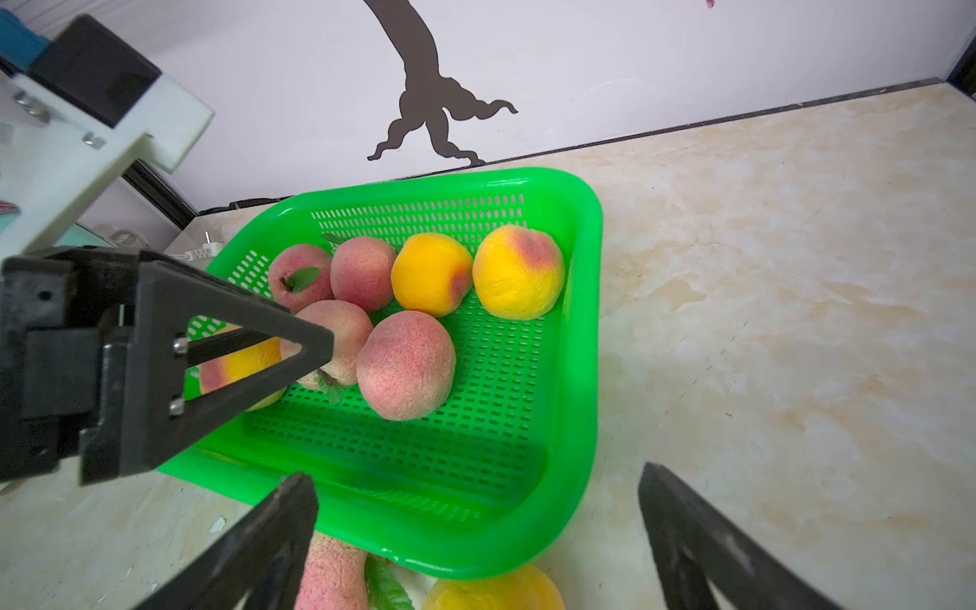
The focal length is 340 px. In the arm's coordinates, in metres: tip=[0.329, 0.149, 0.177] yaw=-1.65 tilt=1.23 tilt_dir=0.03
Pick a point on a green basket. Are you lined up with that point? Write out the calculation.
Green basket: pixel (455, 490)
Spot straight below the gripper: (527, 541)
Gap right in the picture ~ -0.064 m
Gap up in the picture ~ 0.045 m
Picture right, in the arm's axes = (cos(yaw), sin(yaw)) = (cos(-1.65), sin(-1.65)) = (-0.079, -0.997)
Picture up, in the arm's axes = (-sin(yaw), cos(yaw)) = (0.997, -0.079)
Move = gap right * picture right + gap up * picture up = -0.064 * (-0.079, -0.997) + 0.045 * (0.997, -0.079) = (0.050, 0.060) m
Goal = tip + move = (0.329, 0.149) + (0.050, 0.060) = (0.379, 0.209) m
Distance to move = sqrt(0.050**2 + 0.060**2) = 0.078 m
Lined up (within 0.02 m)? 0.078 >= 0.02, so no
